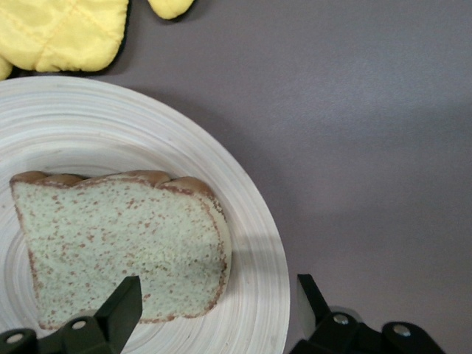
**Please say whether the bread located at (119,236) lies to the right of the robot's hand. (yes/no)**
no

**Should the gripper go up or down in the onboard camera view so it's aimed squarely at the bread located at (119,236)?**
up

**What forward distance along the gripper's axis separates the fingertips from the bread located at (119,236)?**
3.3 centimetres

